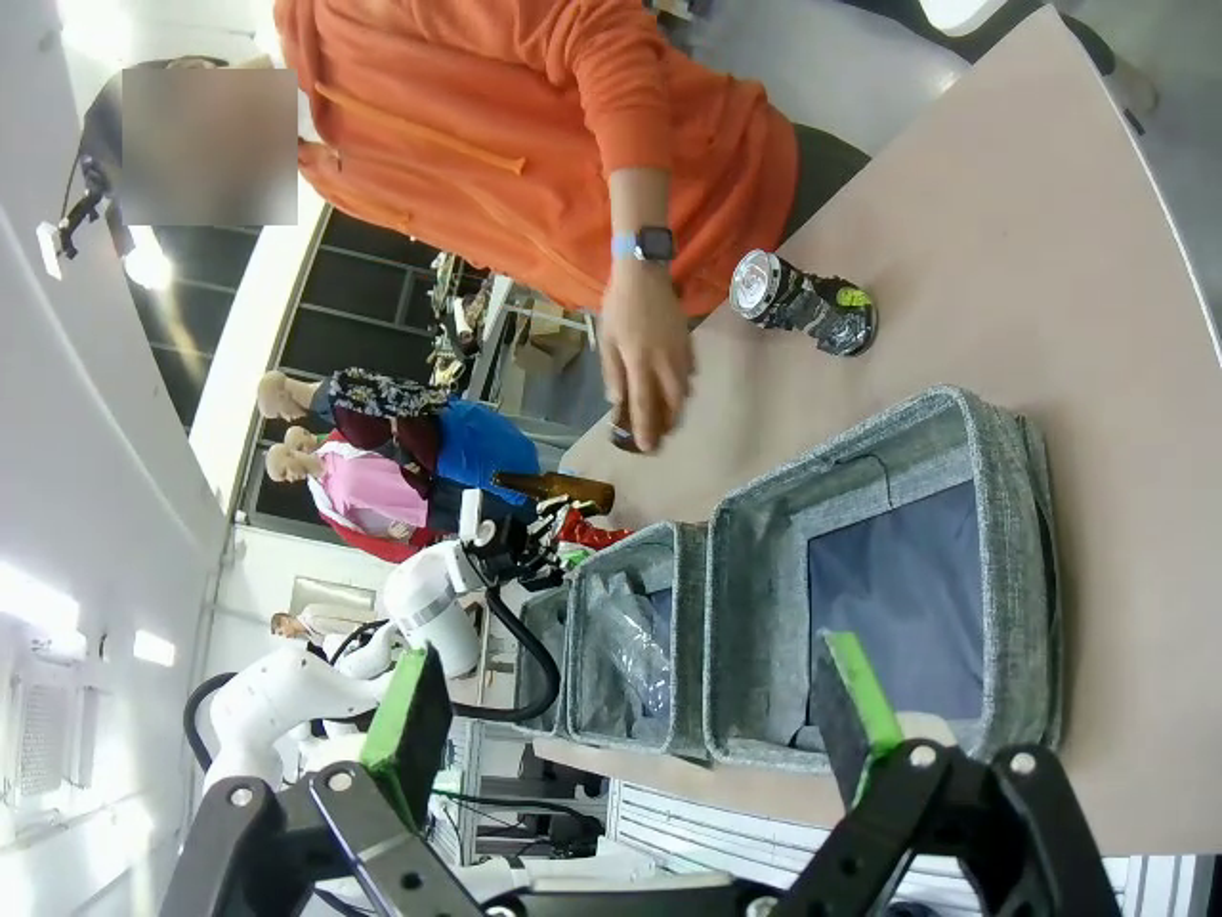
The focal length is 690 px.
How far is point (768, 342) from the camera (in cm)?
73.4
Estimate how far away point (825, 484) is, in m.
0.52
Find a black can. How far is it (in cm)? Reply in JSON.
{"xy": [774, 295], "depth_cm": 51.9}
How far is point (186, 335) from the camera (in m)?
5.01
